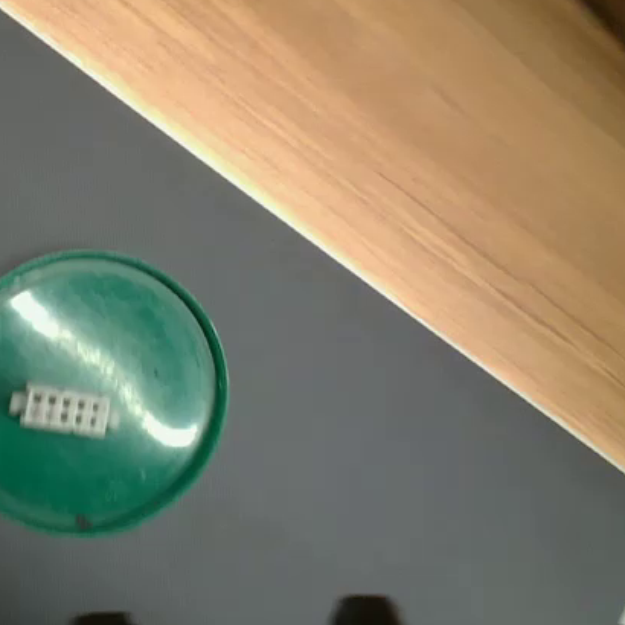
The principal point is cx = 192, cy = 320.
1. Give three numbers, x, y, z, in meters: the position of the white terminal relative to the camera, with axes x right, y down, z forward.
[-0.045, 0.027, 0.283]
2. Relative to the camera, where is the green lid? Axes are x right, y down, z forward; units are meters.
[-0.034, 0.018, 0.289]
